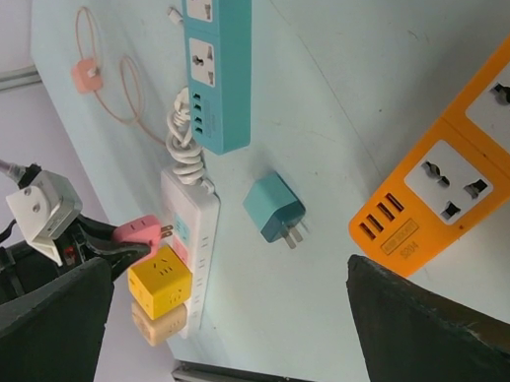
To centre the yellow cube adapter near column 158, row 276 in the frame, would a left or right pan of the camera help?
left

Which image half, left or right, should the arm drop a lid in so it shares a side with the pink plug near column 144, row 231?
left

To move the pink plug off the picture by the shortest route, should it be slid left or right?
left

